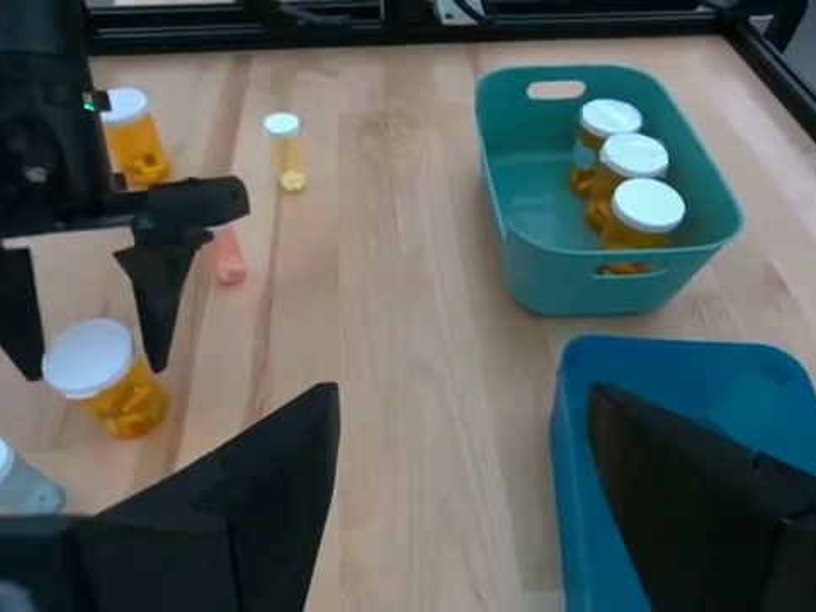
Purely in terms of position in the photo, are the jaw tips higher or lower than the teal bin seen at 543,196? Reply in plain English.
In the photo, the jaw tips appear lower than the teal bin seen at 543,196.
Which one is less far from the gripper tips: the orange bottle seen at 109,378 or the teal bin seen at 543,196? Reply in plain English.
closer: the orange bottle
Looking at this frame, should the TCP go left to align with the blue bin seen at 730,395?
Nope.
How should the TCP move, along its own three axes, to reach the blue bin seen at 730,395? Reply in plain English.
The fingertips will meet the blue bin seen at 730,395 after a gripper-frame move of 17.4 cm right, 10.2 cm down and 18.2 cm forward.
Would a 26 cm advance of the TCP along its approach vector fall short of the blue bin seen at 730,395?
Nope.
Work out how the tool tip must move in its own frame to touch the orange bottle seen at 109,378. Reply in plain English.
Shift 16.2 cm left, 7.4 cm down and 15.0 cm forward.
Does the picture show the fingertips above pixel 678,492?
Yep.
